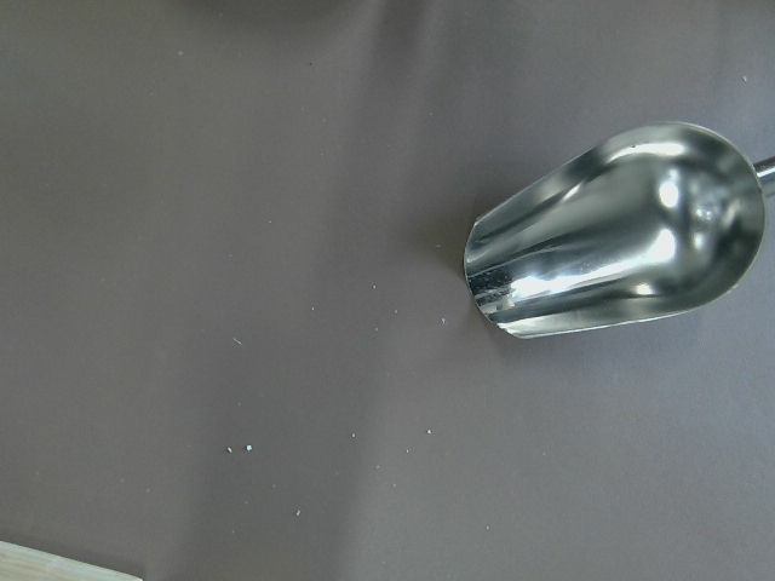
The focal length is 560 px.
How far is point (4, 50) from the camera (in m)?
0.337
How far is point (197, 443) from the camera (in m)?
0.319
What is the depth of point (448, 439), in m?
0.316
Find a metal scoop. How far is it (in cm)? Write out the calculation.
Pixel: (644, 229)
Edges: (606, 142), (639, 320)
Apparent size = sqrt((639 - 606)^2 + (320 - 142)^2) = 181 px
Real size: about 9.5 cm
Depth = focal length * real size / apparent size = 560 * 9.5 / 181 = 29.4 cm
